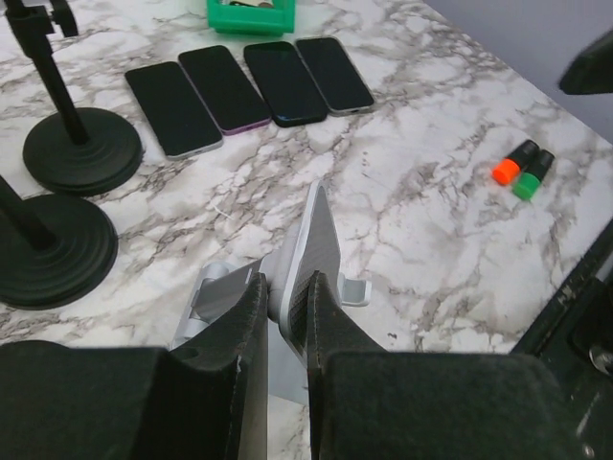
In camera coordinates, the point at (199, 258) has a depth of 36.9 centimeters.
In camera coordinates, the green-capped marker at (528, 185) has a depth of 48.6 centimeters.
In camera coordinates, the point at (181, 225) has a depth of 38.2 centimeters.
In camera coordinates, the point at (81, 43) has a depth of 48.0 centimeters.
In camera coordinates, the point at (124, 226) has a depth of 37.0 centimeters.
In camera coordinates, the point at (214, 358) has a depth of 6.9 centimeters.
The scene depth at the point at (181, 219) is 38.5 centimeters.
The image puts the point at (140, 127) at a depth of 43.2 centimeters.
